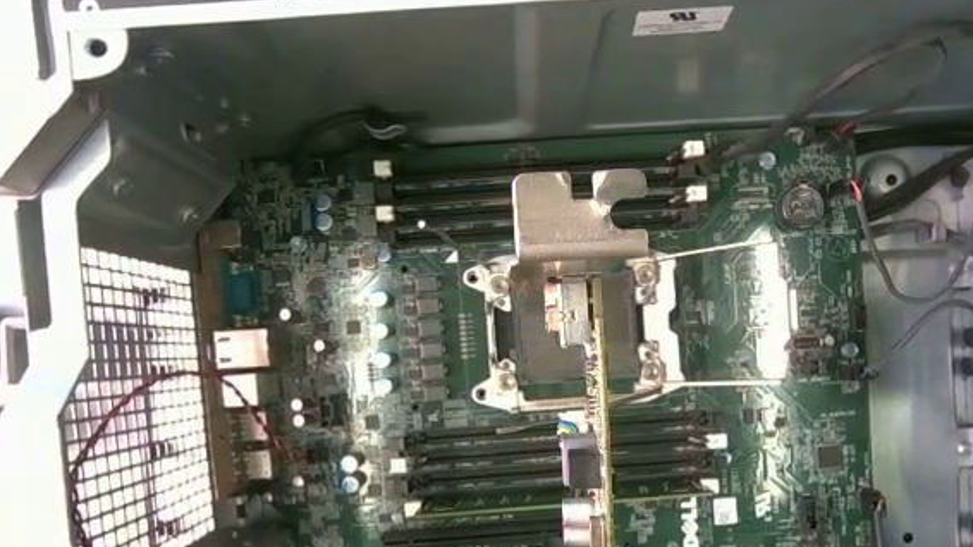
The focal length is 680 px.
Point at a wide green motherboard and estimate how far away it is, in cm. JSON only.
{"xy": [408, 482], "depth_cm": 31.0}
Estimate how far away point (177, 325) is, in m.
0.272
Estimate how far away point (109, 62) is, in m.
0.175
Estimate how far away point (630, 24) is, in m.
0.218
